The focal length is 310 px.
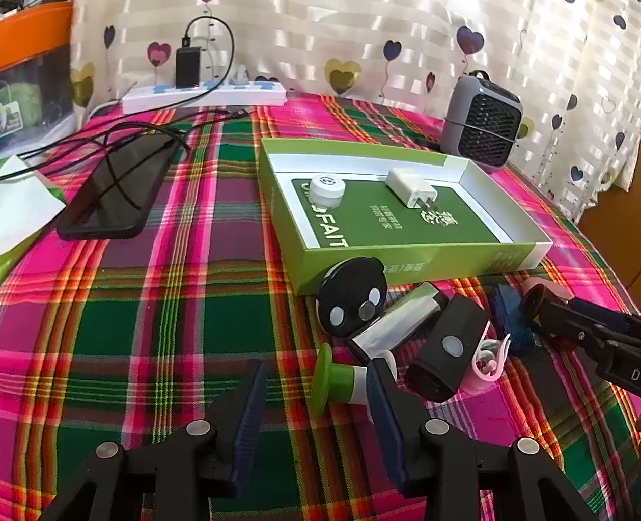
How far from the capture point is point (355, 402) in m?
0.129

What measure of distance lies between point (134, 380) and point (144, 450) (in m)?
0.072

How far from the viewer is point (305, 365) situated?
5.81 inches

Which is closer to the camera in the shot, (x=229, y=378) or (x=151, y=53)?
(x=229, y=378)

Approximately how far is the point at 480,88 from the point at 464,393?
1.206 ft

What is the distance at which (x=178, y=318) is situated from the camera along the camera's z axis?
152mm

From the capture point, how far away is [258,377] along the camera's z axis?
0.098 m

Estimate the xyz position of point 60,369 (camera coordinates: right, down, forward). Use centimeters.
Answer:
(-13.4, 5.3, 11.2)

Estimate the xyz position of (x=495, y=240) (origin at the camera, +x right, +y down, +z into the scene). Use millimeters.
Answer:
(169, -22, 271)

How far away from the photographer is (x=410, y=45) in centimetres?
48.6

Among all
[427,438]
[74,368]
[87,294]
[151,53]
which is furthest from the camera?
[151,53]

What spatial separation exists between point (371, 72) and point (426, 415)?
608 millimetres

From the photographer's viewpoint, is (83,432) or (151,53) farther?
(151,53)

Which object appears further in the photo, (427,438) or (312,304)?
(312,304)

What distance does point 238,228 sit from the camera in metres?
0.211

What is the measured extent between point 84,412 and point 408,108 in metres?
0.695

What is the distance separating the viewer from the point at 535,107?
58.6cm

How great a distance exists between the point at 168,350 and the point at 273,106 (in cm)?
41.4

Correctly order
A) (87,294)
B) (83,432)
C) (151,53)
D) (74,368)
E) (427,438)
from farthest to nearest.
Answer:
(151,53)
(87,294)
(74,368)
(83,432)
(427,438)

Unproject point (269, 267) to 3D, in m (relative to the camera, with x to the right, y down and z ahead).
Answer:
(-0.031, 0.004, 0.190)

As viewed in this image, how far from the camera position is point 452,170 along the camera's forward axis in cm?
33.0

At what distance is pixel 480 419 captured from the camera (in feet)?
0.452

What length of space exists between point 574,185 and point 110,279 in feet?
3.661
